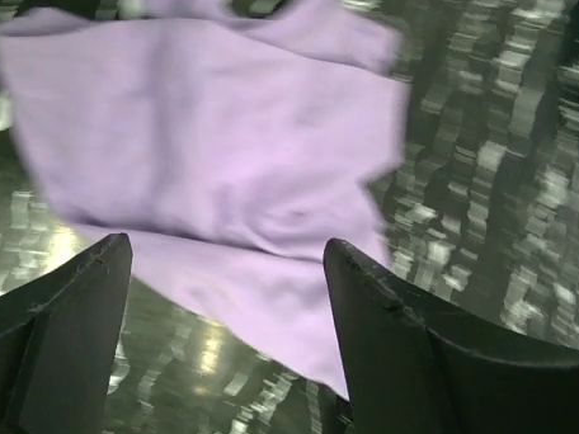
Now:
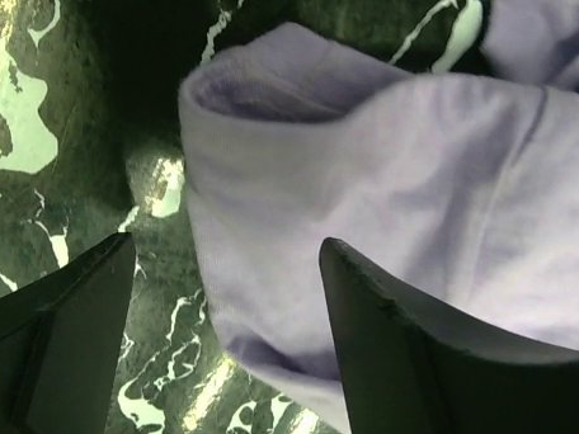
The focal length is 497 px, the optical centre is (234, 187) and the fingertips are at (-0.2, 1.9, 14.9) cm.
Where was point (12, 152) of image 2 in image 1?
out of view
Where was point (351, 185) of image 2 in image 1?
[100, 89]
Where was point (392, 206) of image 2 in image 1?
[128, 103]
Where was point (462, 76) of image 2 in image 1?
[136, 20]
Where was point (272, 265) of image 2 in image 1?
[73, 152]
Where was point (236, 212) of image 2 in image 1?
[41, 112]
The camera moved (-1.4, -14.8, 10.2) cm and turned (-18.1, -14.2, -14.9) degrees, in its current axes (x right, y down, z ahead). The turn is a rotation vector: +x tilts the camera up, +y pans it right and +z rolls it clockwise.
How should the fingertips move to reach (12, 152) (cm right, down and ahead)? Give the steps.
Match in image 1: out of view, so can't triangulate
Estimated depth ≈ 14.2 cm
Right of the camera = (x - centre x) · depth / focal length = (12 - 234) · 14.2 / 497 = -6.3 cm
Down from the camera = (y - centre y) · depth / focal length = (152 - 187) · 14.2 / 497 = -1.0 cm
Offset = (right, down, depth) - fingertips = (-6.3, -1.0, 14.2) - (-0.2, 1.9, 14.9) = (-6.1, -2.9, -0.7) cm
If I closed now, would that point be between the fingertips? no
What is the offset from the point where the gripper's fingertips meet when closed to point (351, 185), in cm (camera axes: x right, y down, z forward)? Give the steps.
Match in image 1: (100, 89)
Lens distortion: small
With the camera's turn undone = (100, 89) rotated by (18.1, 14.2, 14.9) degrees = (271, -104)
Parallax in y = -104 - 185 = -289 px
Pixels from centre = -104 - 187 = -291 px
Depth = (focal length · move down - pixels from centre · move ahead) / parallax = (497 · (-14.8) - (-291) · 10.2) / (-289) = (-7355.6 - (-2968.2)) / (-289) = -4387.4 / (-289) = 15.2 cm
Right of the camera = (x - centre x) · depth / focal length = (351 - 234) · 15.2 / 497 = 3.6 cm
Down from the camera = (y - centre y) · depth / focal length = (185 - 187) · 15.2 / 497 = -0.1 cm
Offset = (right, down, depth) - fingertips = (3.6, -0.1, 15.2) - (-0.2, 1.9, 14.9) = (3.8, -2.0, 0.3) cm
If I closed now, would that point be between the fingertips? no
